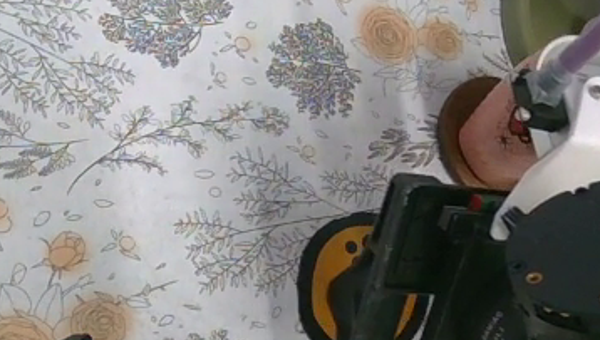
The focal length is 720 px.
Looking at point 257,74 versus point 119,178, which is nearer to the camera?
point 119,178

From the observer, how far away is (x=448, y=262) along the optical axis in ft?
0.974

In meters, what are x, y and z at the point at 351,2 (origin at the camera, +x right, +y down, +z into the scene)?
(0.032, -0.103, 0.464)

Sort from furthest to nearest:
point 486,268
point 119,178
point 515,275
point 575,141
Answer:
point 119,178
point 486,268
point 575,141
point 515,275

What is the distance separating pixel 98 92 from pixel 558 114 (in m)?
0.233

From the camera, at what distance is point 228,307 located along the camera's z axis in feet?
1.238

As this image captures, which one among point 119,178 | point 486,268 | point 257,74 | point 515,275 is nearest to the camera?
point 515,275

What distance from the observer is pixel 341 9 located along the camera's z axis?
459 mm

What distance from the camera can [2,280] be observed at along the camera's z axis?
342 millimetres

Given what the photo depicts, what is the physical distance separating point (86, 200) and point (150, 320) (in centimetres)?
6.9

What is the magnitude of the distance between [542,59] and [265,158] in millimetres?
167

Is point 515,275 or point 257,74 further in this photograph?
point 257,74

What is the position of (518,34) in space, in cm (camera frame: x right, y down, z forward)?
(14.8, -9.0, 49.4)

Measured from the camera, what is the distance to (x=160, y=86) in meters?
0.401

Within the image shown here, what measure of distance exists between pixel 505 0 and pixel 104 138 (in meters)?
0.292

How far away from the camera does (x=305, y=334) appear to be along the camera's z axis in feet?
1.273

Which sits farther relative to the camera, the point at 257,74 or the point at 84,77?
the point at 257,74

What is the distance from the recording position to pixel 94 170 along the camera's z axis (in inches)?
14.73

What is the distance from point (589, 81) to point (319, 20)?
0.685 ft

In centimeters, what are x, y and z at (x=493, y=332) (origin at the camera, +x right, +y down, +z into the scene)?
(7.5, 6.3, 27.3)

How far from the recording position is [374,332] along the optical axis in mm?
312

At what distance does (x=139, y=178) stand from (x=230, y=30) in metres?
0.105

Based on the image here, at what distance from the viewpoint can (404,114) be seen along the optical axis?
1.490 ft
